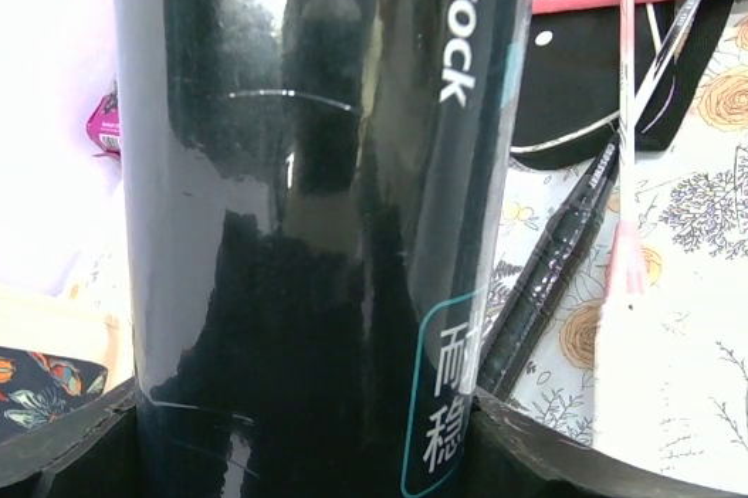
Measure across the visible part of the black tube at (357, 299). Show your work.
Physical size ~ 5.5 cm
Edge pixels: (134, 299), (483, 299)
Apparent size = 483 - 134 = 349 px
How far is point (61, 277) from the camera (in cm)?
70.4
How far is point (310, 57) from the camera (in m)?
0.06
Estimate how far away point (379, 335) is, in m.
0.08
